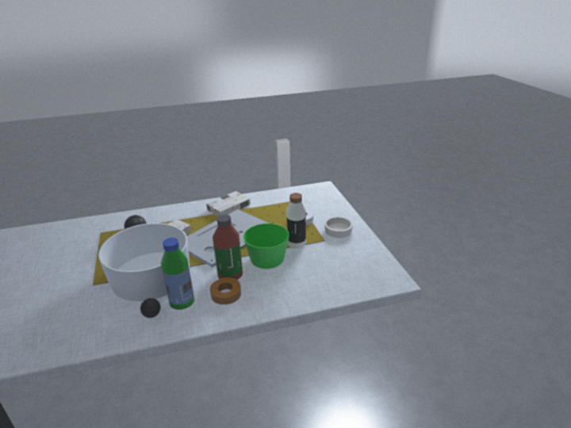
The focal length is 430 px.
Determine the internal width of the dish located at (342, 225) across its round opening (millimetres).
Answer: around 63 mm
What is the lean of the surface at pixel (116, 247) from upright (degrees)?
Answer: around 4 deg
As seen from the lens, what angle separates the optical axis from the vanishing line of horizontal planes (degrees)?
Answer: around 30 deg
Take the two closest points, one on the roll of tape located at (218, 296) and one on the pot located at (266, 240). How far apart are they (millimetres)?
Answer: around 70 mm
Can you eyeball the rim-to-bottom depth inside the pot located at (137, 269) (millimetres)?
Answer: around 79 mm
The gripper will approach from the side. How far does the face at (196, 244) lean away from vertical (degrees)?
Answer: around 90 deg
